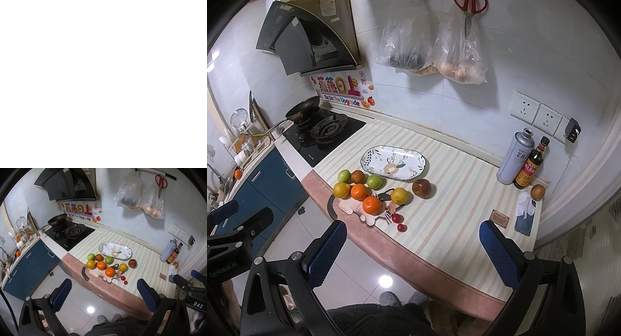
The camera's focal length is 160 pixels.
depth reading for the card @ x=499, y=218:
50 cm
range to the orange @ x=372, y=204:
51 cm
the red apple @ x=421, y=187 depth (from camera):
53 cm
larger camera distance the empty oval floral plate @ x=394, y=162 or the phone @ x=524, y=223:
the empty oval floral plate
